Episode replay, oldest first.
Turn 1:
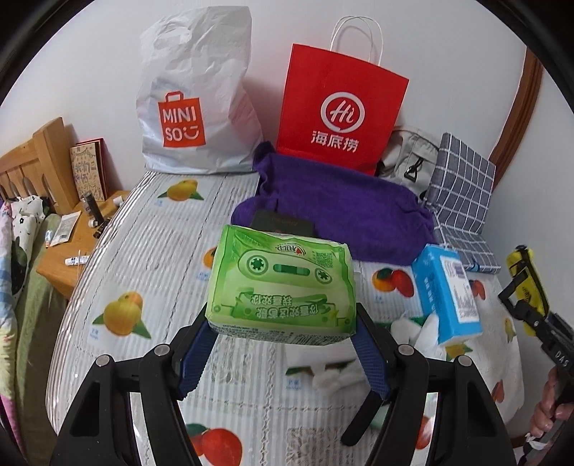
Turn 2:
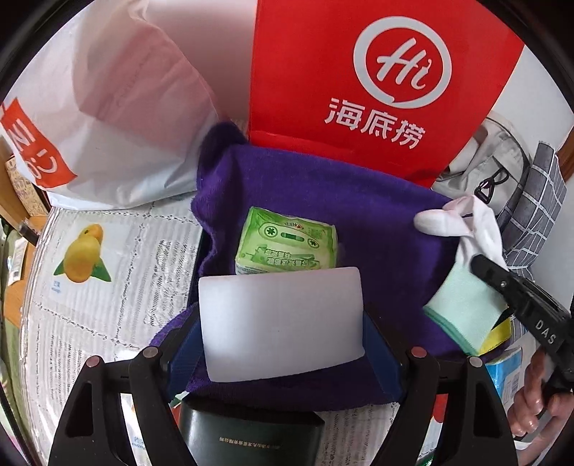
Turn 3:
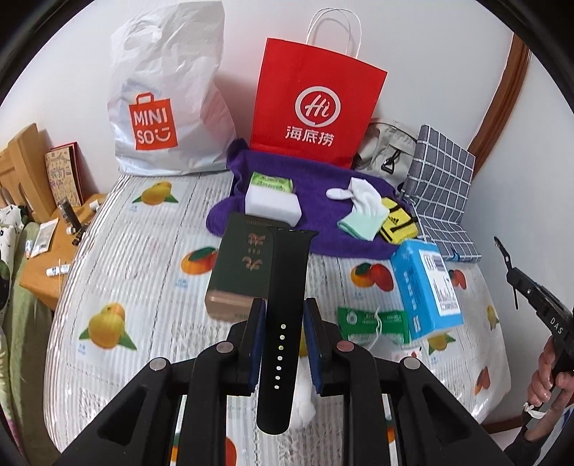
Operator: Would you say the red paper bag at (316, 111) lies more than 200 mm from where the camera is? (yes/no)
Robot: yes
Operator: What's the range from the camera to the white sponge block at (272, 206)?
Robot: 312 mm
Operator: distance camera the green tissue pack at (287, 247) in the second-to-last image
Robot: 157 mm
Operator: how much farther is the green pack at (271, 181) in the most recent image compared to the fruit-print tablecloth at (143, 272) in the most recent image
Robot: 109 mm
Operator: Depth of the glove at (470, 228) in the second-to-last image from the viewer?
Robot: 134 mm
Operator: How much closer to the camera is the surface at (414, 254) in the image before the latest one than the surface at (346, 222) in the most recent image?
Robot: 165 mm
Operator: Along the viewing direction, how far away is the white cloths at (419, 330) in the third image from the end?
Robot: 233 mm
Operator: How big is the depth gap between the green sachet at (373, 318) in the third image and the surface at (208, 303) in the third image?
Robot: 79 mm
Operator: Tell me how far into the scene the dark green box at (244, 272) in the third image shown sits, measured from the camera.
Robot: 222 mm
